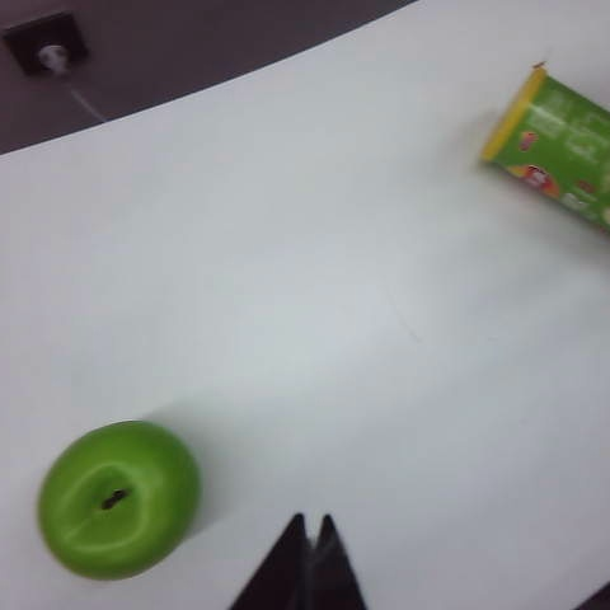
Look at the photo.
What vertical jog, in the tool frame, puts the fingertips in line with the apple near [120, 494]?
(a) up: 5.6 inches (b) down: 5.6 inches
b
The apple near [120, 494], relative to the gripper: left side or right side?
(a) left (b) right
a
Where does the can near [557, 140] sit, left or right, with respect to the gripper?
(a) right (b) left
a
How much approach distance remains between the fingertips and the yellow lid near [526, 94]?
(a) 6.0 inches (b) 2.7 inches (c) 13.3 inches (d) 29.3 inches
c
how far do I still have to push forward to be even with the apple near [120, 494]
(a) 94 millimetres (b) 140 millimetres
b
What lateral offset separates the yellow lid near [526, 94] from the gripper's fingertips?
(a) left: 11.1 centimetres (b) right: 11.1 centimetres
b
